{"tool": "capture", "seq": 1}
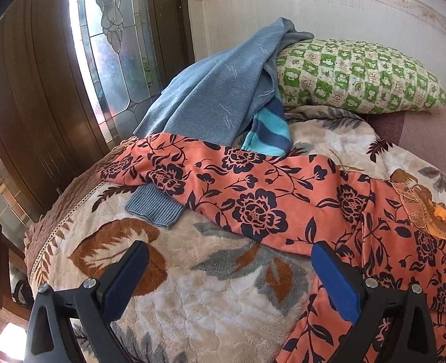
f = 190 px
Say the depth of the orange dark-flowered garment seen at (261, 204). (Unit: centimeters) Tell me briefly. The orange dark-flowered garment seen at (261, 204) sits about 24.6 centimetres away.
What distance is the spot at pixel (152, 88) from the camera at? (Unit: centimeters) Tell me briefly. Its depth is about 77.3 centimetres.
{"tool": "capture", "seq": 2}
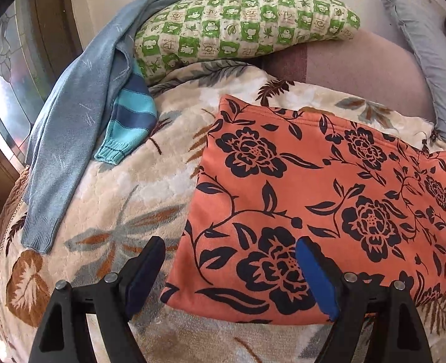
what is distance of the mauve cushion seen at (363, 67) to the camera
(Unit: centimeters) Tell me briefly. 30.9 centimetres or so.
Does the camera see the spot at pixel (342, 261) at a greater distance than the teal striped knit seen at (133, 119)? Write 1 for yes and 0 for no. 0
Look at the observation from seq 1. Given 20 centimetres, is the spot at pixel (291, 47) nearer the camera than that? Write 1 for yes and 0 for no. 0
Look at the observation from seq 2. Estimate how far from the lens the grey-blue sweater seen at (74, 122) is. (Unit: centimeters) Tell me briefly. 25.4 centimetres from the camera.
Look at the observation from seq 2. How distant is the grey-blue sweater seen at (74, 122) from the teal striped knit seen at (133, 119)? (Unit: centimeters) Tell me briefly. Close to 11.9 centimetres.
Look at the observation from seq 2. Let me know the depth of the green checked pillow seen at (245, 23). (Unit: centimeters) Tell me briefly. Roughly 26.3 centimetres from the viewpoint.
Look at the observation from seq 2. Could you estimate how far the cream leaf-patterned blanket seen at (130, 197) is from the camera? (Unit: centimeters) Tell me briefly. I'd estimate 20.5 centimetres.
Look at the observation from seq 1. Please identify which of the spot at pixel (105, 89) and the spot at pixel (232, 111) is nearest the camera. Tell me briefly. That would be the spot at pixel (232, 111).
